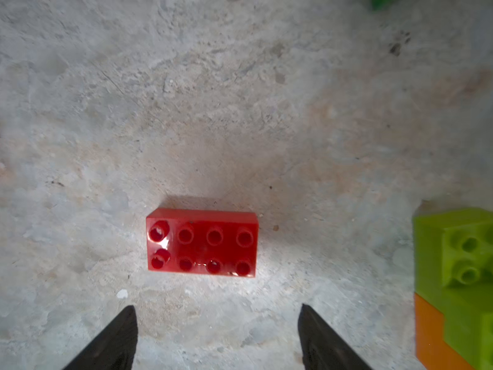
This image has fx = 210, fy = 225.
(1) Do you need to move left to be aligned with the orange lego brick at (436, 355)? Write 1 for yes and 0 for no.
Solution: 0
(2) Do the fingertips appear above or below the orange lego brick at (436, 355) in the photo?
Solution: above
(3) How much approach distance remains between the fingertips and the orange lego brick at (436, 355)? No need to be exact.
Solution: approx. 0.01 m
